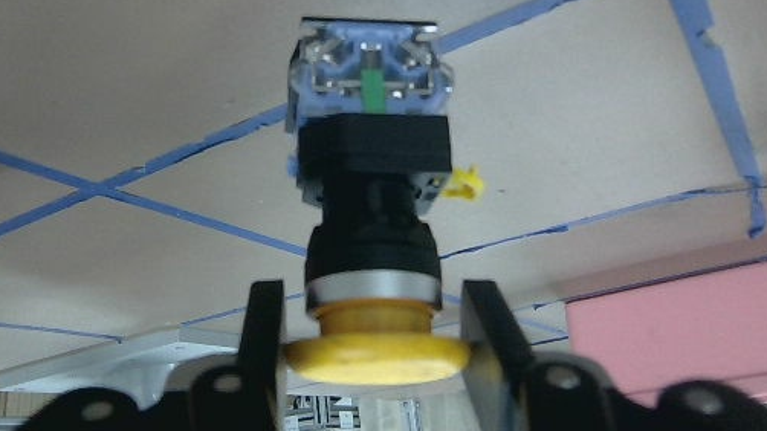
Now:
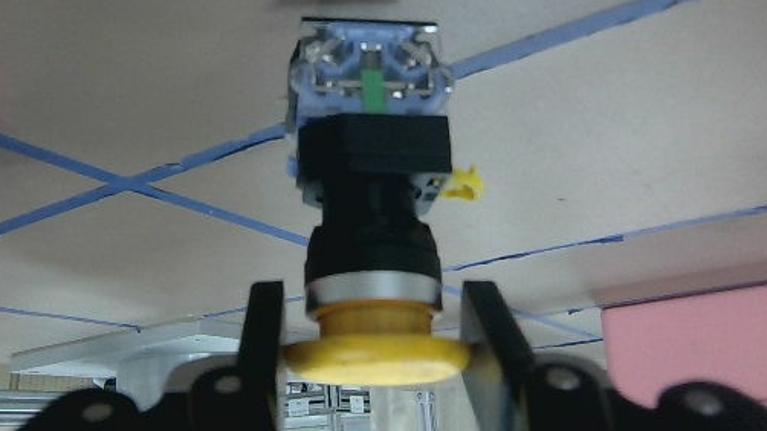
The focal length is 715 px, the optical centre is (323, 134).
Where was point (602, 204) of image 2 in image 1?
[540, 194]
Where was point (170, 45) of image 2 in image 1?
[126, 56]
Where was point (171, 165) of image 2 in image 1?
[137, 169]
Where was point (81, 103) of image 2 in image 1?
[50, 112]
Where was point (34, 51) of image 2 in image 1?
[6, 65]
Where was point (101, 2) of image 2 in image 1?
[63, 20]
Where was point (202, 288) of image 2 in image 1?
[177, 293]
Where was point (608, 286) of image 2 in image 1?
[565, 279]
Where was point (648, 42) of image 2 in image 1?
[545, 40]
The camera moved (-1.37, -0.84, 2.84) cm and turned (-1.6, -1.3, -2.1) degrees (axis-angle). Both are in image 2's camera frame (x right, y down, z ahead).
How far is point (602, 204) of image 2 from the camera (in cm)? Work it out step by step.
Same point in image 1: (540, 194)
Lens distortion: small
With the camera's turn undone = (540, 194) rotated by (1.6, 1.3, 2.1) degrees = (555, 183)
Disparity in x = 555 − 602 = -47 px
Pixels from centre = 555 − 323 = 232 px
Depth = (focal length × move right − pixels from centre × move ahead) / disparity = (715 × (-1.37) − 232 × 2.84) / (-47) = (-979.55 − 658.88) / (-47) = -1638.43 / (-47) = 34.9 cm
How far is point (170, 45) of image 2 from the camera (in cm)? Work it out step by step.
Same point in image 1: (126, 56)
Lens distortion: small
With the camera's turn undone = (126, 56) rotated by (1.6, 1.3, 2.1) degrees = (146, 29)
Disparity in x = 146 − 170 = -24 px
Pixels from centre = 146 − 323 = -177 px
Depth = (focal length × move right − pixels from centre × move ahead) / disparity = (715 × (-1.37) − (-177) × 2.84) / (-24) = (-979.55 − (-502.68)) / (-24) = -476.87 / (-24) = 19.9 cm
